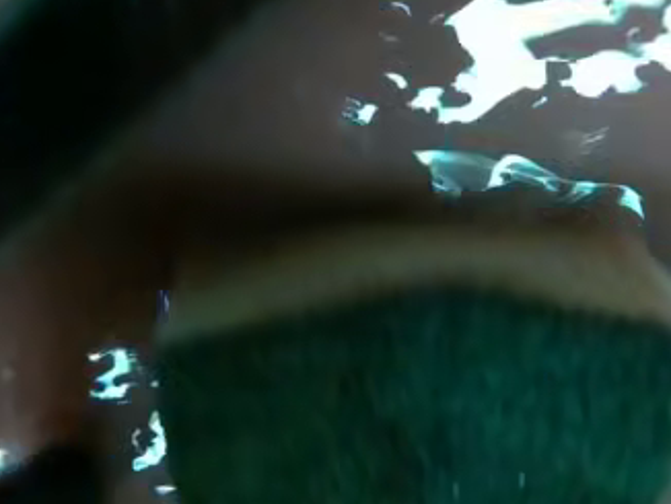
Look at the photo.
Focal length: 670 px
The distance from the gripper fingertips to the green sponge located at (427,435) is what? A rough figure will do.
Approximately 0.02 metres.
